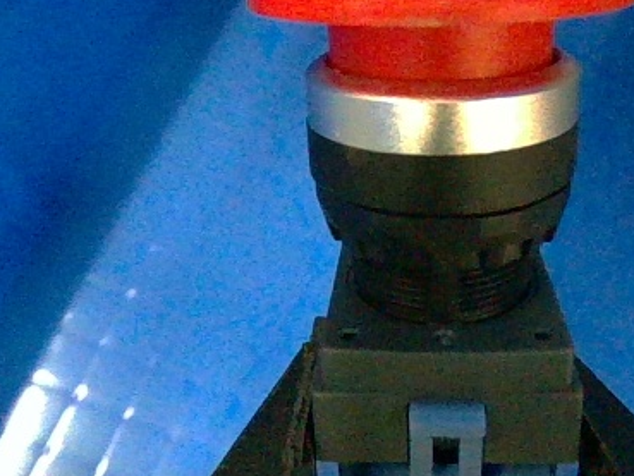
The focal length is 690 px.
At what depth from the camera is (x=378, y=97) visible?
0.224ft

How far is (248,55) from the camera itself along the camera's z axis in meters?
0.328

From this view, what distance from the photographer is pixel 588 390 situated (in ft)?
0.270

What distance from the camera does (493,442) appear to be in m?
0.076

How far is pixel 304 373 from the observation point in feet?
0.291

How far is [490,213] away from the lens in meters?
0.071

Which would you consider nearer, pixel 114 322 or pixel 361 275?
pixel 361 275

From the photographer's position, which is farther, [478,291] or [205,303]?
[205,303]

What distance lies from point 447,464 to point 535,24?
5.0 centimetres

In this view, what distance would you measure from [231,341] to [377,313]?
212 mm

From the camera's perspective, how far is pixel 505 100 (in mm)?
66

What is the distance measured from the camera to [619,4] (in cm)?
6.5

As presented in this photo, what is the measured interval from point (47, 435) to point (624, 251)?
0.883ft

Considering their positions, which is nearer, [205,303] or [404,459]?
[404,459]

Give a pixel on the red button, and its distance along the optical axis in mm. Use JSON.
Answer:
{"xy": [445, 54], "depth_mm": 67}

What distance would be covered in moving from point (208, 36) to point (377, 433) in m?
0.281

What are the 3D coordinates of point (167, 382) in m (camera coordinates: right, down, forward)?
(-0.058, 0.057, 0.279)

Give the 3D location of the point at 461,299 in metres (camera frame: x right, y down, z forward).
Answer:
(0.017, 0.007, 0.078)
